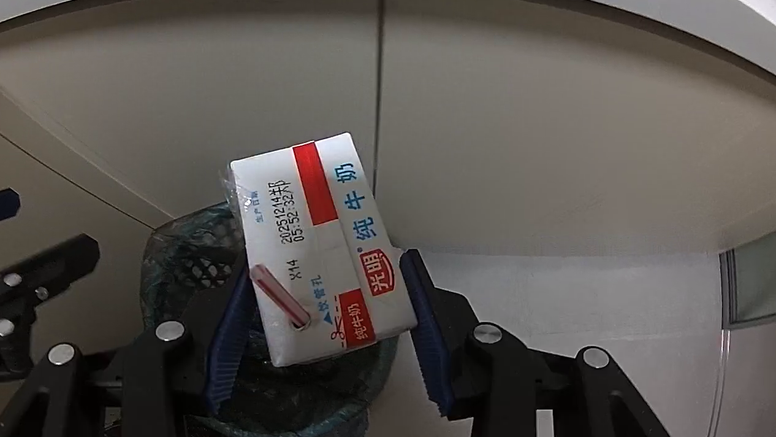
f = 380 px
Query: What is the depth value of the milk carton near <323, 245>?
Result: About 10.1 cm.
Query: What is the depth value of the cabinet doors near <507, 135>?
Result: About 29.6 cm.
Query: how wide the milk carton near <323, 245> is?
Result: 3.8 cm, roughly.
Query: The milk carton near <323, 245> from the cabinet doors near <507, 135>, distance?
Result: I get 25.0 cm.
